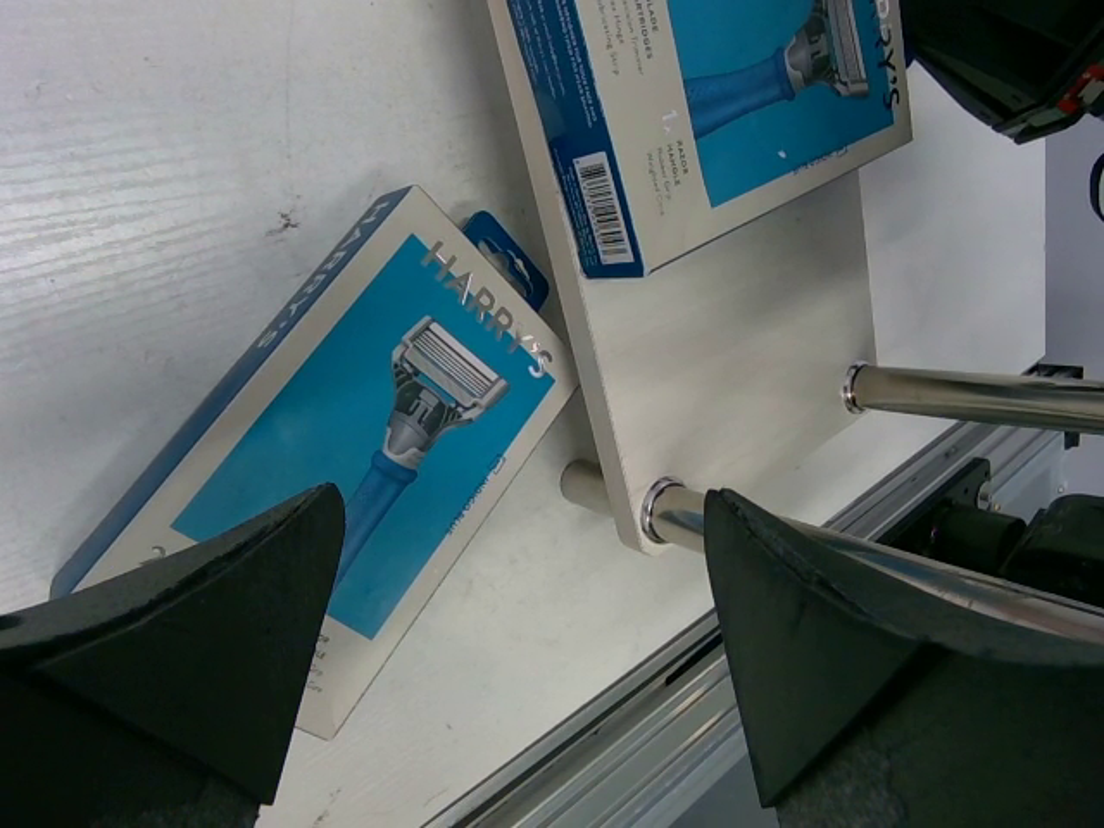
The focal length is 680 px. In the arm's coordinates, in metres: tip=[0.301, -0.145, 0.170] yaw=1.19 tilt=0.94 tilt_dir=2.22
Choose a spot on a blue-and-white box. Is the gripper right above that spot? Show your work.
Blue-and-white box: pixel (407, 380)
Going straight down, the gripper lands at: (344, 433)
Offset right in the picture ≈ 0.025 m
Offset up in the picture ≈ 0.020 m
Picture right, in the arm's axes = (cos(yaw), sin(yaw)) = (cos(1.19), sin(1.19)) = (0.372, 0.928)
Picture up, in the arm's axes = (-sin(yaw), cos(yaw)) = (-0.928, 0.372)
Move = offset right × picture right + offset up × picture up = 0.025 × (0.372, 0.928) + 0.020 × (-0.928, 0.372) = (-0.009, 0.031) m
Target = tip + move = (0.301, -0.145) + (-0.009, 0.031) = (0.292, -0.114) m
Length of the move = √((-0.009)² + 0.031²) = 0.032 m
Lined up (within 0.02 m)? 0.032 ≥ 0.02, so no
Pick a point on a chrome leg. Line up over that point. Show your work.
Chrome leg: pixel (975, 397)
Going straight down, the gripper lands at: (344, 433)
Offset right in the picture ≈ 0.279 m
Offset up in the picture ≈ 0.009 m
Picture right, in the arm's axes = (cos(yaw), sin(yaw)) = (cos(1.19), sin(1.19)) = (0.372, 0.928)
Picture up, in the arm's axes = (-sin(yaw), cos(yaw)) = (-0.928, 0.372)
Move = offset right × picture right + offset up × picture up = 0.279 × (0.372, 0.928) + 0.009 × (-0.928, 0.372) = (0.095, 0.262) m
Target = tip + move = (0.301, -0.145) + (0.095, 0.262) = (0.396, 0.117) m
Length of the move = √(0.095² + 0.262²) = 0.279 m
Already lined up (within 0.02 m)? 0.279 ≥ 0.02, so no
